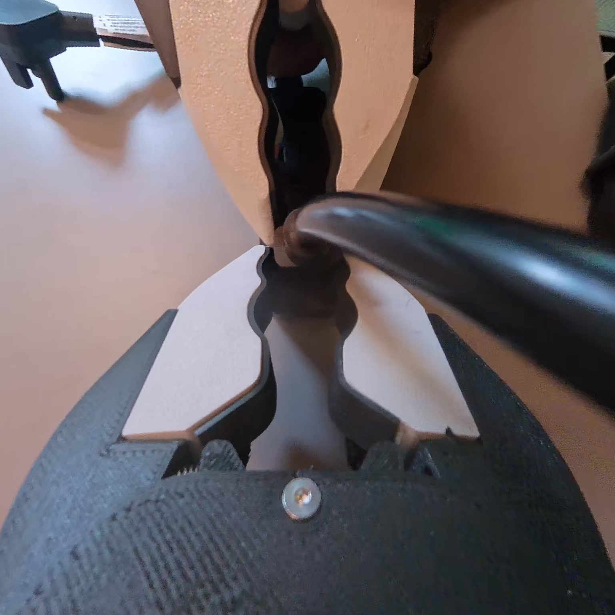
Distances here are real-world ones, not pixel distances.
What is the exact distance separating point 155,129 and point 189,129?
0.063 ft

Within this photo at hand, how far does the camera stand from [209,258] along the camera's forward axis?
0.168 m

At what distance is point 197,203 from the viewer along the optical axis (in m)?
0.171

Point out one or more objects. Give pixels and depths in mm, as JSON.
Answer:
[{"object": "desk", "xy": [45, 268], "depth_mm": 162}, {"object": "three-pin plug", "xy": [12, 19], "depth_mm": 133}]

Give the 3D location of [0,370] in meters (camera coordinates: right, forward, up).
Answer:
(-0.146, 0.155, -0.029)

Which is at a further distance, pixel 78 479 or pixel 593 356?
pixel 78 479

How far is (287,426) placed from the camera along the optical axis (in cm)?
15.9

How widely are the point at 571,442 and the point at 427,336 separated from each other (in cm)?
13.6

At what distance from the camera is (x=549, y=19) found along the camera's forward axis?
0.653 feet

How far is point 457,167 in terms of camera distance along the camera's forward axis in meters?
0.182

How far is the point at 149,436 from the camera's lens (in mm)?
64

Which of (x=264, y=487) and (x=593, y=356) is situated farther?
(x=264, y=487)

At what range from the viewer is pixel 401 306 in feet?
0.320

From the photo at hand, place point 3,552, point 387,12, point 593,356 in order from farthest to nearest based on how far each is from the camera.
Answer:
point 387,12
point 3,552
point 593,356

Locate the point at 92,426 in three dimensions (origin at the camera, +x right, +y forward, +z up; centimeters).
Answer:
(-4.2, 6.5, -2.3)

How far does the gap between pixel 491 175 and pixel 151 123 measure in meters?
0.200

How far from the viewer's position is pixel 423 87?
0.616 feet

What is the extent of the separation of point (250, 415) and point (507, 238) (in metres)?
0.060
